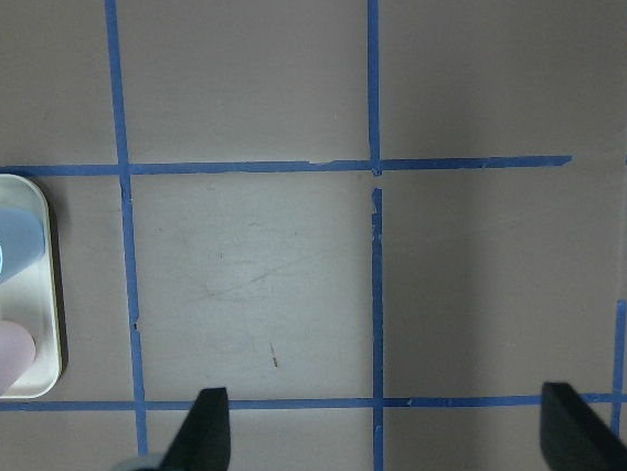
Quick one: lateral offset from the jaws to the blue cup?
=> left: 29.8 centimetres
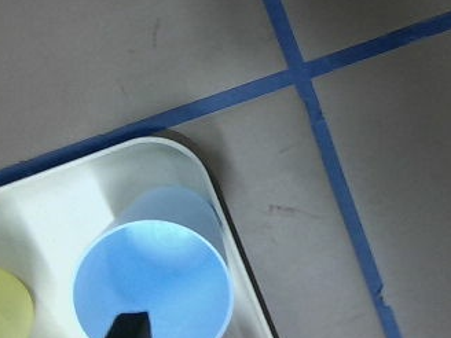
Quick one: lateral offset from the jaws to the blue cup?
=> left: 9.6 centimetres
